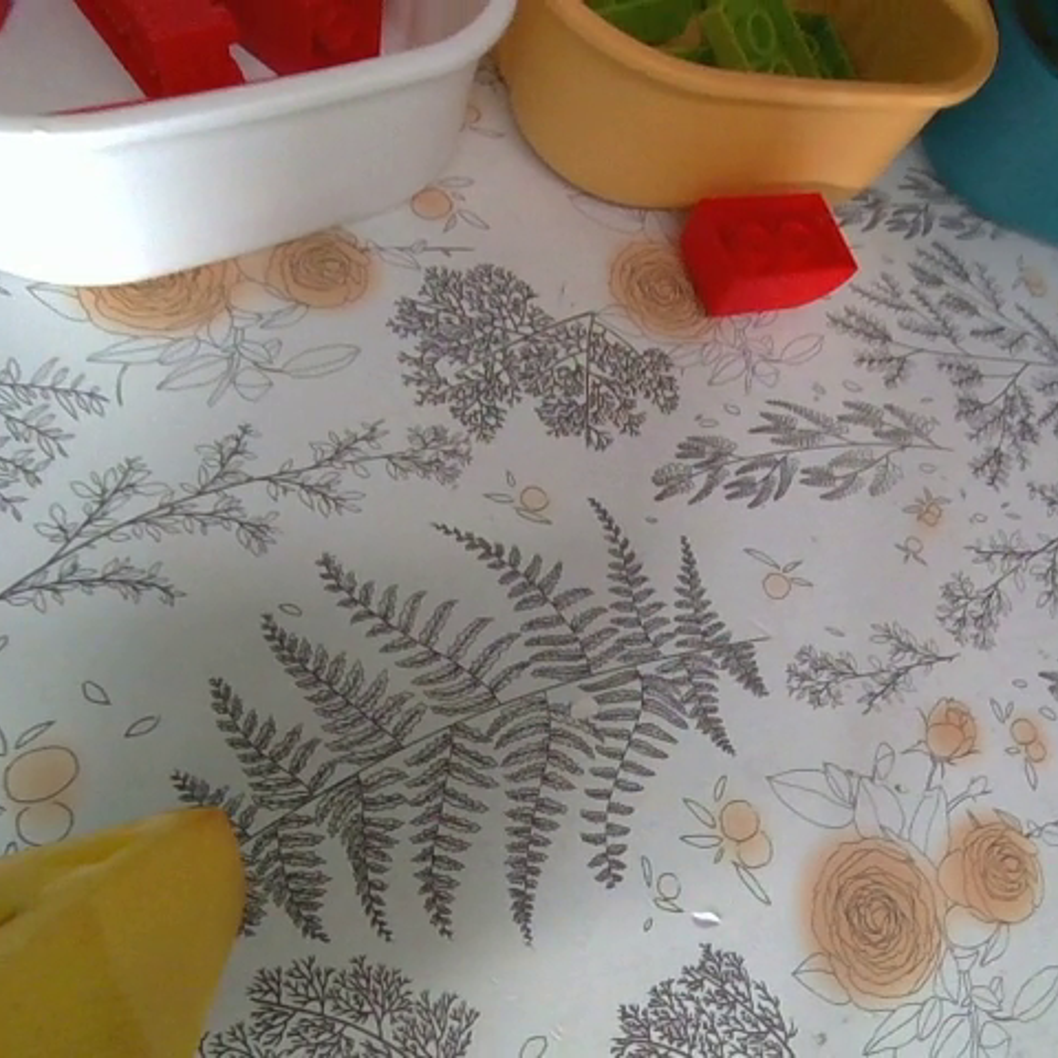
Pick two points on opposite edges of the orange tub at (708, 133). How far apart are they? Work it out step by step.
Real span ≈ 13.8 cm
Opposite edges: (510, 104), (955, 104)
Apparent span = 955 - 510 = 445 px
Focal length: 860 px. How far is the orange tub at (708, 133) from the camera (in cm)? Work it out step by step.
Depth = focal length · real span / apparent span = 860 · 13.8 / 445 = 26.7 cm
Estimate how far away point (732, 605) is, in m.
0.242
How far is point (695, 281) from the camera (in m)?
0.282
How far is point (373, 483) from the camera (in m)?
0.222
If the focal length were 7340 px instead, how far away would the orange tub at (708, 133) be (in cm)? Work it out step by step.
Depth = focal length · real span / apparent span = 7340 · 13.8 / 445 = 227.6 cm
